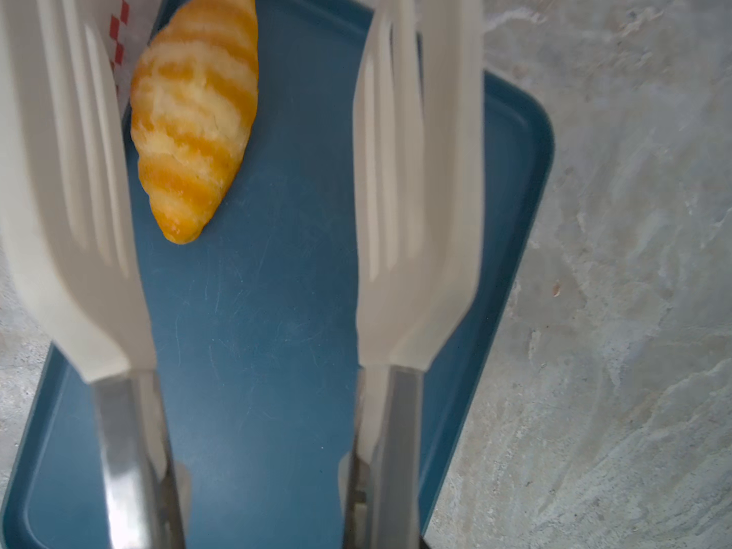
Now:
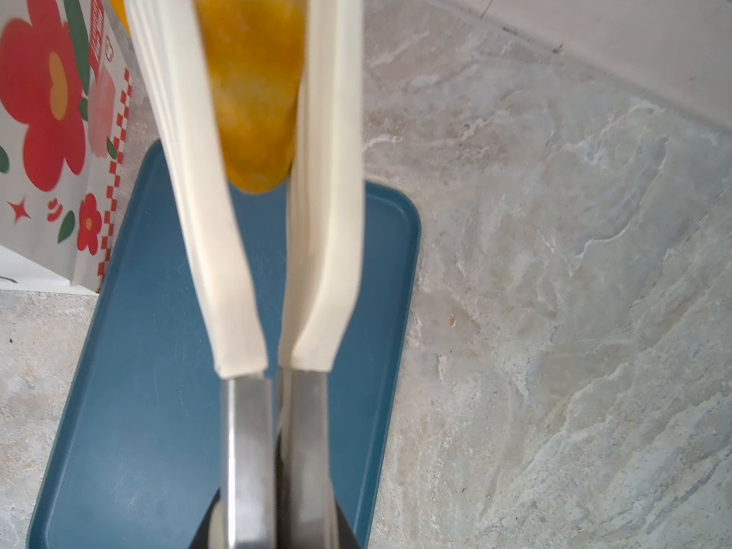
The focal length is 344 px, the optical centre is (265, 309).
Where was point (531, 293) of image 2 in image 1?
[652, 265]
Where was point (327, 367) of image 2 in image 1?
moved
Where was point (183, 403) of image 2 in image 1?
[214, 362]
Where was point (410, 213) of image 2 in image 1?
[538, 135]
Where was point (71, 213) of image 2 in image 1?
hidden
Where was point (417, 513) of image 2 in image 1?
[474, 504]
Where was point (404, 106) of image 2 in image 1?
out of view
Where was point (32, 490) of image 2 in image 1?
[3, 456]
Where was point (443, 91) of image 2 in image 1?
out of view
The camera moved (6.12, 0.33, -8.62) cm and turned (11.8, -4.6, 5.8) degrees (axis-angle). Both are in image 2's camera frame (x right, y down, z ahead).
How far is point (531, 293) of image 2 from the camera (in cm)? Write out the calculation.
Same point in image 1: (652, 265)
Lens distortion: small
With the camera's turn undone = (652, 265) rotated by (-11.8, 4.6, -5.8) degrees = (709, 292)
Parallax in x = 709 − 531 = 178 px
Pixels from centre = 709 − 265 = 444 px
Depth = (focal length × move right − pixels from centre × move ahead) ÷ parallax = (344 × 6.12 − 444 × (-8.62)) ÷ 178 = (2105.28 − (-3827.28)) ÷ 178 = 5932.56 ÷ 178 = 33.3 cm
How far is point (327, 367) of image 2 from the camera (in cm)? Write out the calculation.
Same point in image 1: it moved, so can't triangulate
Estimated depth ≈ 6.0 cm
